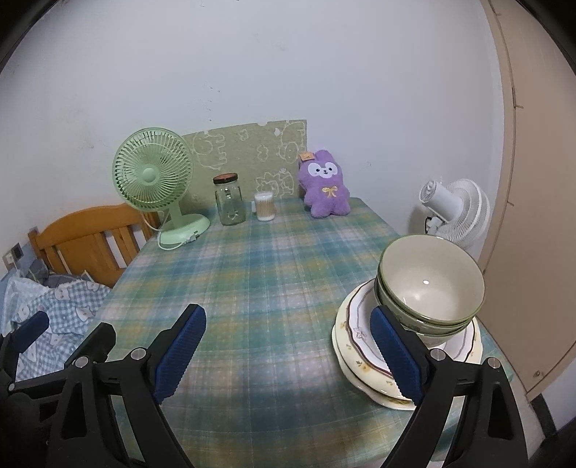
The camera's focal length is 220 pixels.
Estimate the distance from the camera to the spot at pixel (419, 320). 155 millimetres
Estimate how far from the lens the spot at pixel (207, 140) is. 638 millimetres
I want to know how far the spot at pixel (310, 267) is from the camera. 428 millimetres
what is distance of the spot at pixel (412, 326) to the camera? 160 millimetres
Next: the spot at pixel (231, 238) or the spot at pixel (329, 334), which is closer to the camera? the spot at pixel (329, 334)
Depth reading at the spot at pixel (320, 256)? 462 millimetres
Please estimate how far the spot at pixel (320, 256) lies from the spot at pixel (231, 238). 240 millimetres
